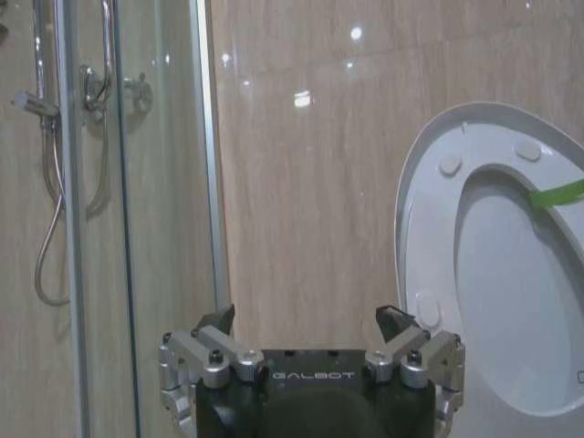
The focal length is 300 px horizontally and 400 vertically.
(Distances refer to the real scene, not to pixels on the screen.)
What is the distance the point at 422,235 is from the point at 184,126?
59.6 centimetres

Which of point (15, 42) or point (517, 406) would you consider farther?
point (15, 42)

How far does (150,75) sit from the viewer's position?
602 mm

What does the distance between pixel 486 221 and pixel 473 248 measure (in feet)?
0.157

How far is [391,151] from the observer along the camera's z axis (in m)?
0.824

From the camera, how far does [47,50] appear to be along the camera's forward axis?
0.910 metres

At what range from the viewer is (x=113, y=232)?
45.7cm

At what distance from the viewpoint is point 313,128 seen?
85.1cm

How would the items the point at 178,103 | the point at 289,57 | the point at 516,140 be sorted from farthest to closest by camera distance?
1. the point at 289,57
2. the point at 178,103
3. the point at 516,140

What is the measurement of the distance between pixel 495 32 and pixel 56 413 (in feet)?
4.978

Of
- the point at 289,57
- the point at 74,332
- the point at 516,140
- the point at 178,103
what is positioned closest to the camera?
the point at 74,332

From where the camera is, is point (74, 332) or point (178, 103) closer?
point (74, 332)

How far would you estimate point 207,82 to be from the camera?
86.0 cm

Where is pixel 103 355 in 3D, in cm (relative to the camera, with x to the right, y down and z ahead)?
(-27.8, 14.8, 42.9)

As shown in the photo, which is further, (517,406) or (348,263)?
(348,263)

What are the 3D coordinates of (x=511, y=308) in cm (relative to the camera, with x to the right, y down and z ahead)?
(38.2, 11.7, 51.6)

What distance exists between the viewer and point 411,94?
83.4cm

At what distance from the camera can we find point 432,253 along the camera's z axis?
20.14 inches

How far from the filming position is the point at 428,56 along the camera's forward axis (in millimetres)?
835

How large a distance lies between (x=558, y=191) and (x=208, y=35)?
0.884 m

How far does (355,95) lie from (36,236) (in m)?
1.034

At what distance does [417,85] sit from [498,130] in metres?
0.313

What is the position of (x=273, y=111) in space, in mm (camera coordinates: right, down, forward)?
(-62, -238, 867)
